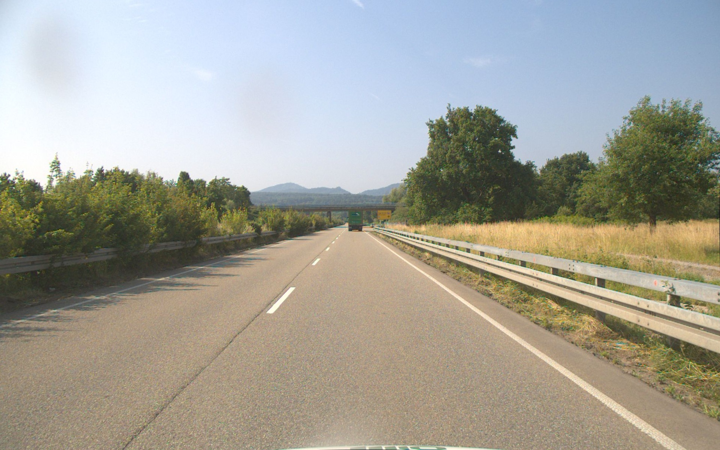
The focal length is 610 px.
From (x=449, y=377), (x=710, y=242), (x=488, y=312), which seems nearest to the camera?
(x=449, y=377)

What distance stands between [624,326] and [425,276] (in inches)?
377

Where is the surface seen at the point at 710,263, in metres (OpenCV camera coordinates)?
(11.16, 1.29, 19.63)

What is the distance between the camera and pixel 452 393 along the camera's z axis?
18.3 ft

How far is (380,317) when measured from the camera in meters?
10.1

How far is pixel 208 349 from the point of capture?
7388 mm

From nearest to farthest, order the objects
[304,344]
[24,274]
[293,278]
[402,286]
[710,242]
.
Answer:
1. [304,344]
2. [24,274]
3. [402,286]
4. [293,278]
5. [710,242]

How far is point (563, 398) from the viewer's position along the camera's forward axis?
5483 mm

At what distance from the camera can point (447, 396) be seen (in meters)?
5.53

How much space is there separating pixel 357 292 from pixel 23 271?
7026mm

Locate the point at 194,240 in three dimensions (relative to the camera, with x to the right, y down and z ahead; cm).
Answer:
(-720, 76, 2546)

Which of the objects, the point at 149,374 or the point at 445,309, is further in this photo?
the point at 445,309

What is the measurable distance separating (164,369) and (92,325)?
329 cm

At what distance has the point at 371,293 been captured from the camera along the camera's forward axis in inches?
538

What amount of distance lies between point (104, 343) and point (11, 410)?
280 centimetres

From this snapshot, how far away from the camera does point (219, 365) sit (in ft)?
21.6

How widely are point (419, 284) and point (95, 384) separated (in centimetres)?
1069

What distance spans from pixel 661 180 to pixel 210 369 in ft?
96.8

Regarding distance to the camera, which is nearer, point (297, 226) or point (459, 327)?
point (459, 327)

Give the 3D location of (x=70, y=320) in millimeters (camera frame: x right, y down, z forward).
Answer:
(-4650, 1493, 9529)

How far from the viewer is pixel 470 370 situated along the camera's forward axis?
652 centimetres

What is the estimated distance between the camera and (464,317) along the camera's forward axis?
10150mm

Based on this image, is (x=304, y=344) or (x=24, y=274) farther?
(x=24, y=274)
